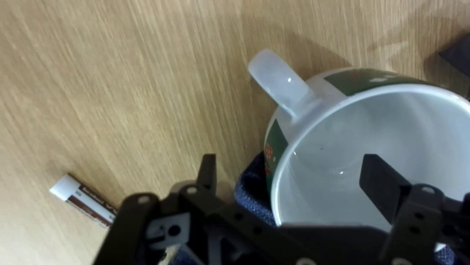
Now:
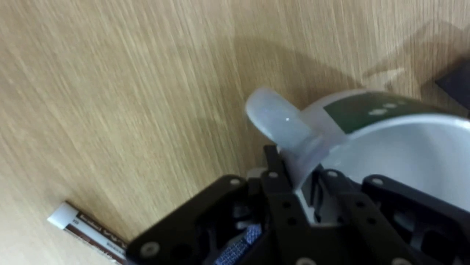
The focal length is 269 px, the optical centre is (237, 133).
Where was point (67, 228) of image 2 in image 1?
[69, 199]
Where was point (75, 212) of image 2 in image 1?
[78, 184]
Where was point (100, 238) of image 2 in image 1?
[103, 211]
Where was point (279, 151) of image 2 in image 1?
moved
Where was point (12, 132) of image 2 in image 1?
[14, 100]
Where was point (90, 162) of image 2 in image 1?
[93, 133]
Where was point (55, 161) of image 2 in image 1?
[58, 131]
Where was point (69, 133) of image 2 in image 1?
[73, 102]
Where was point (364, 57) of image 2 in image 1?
[370, 29]
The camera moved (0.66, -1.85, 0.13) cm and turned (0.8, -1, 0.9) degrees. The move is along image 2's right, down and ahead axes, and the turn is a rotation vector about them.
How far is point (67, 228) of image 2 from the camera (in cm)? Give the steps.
Match in image 1: (69, 199)
Lens distortion: small
Corrected for the turn = (69, 199) rotated by (-0.8, 1, -0.9) degrees = (76, 205)
Shift in y = 205 - 228 = -23 px
Pixels from centre = 205 - 133 = 72 px
Depth = (focal length * move down - pixels from centre * move ahead) / shift = (269 * (-1.85) - 72 * 0.13) / (-23) = (-497.65 - 9.36) / (-23) = -507.01 / (-23) = 22.0 cm
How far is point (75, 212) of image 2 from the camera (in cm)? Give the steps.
Match in image 1: (78, 184)
Lens distortion: small
Corrected for the turn = (78, 184) rotated by (-0.8, 1, -0.9) degrees = (85, 190)
Shift in y = 190 - 212 = -22 px
Pixels from centre = 190 - 133 = 57 px
Depth = (focal length * move down - pixels from centre * move ahead) / shift = (269 * (-1.85) - 57 * 0.13) / (-22) = (-497.65 - 7.41) / (-22) = -505.06 / (-22) = 23.0 cm
